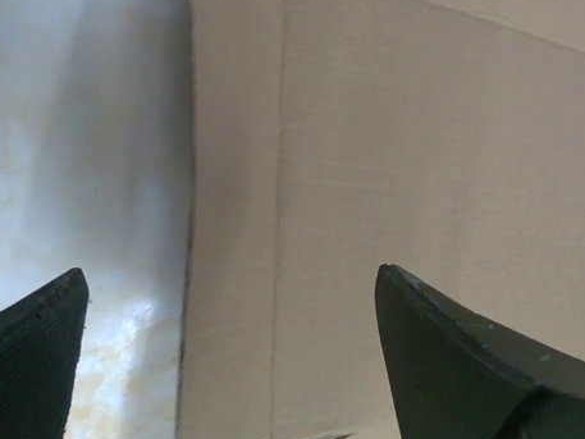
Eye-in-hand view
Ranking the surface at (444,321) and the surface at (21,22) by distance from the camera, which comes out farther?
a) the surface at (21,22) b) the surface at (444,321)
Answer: a)
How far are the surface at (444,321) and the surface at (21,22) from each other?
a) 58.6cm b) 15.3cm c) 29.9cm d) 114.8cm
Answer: b)
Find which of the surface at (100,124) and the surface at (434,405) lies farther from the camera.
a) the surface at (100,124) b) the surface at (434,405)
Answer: a)
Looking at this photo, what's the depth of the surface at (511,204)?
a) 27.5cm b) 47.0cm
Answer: a)
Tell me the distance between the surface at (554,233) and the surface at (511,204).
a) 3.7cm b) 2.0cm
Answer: a)
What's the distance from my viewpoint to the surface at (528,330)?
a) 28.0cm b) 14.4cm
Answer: a)
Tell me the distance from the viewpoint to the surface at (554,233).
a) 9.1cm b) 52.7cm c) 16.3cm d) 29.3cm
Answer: d)
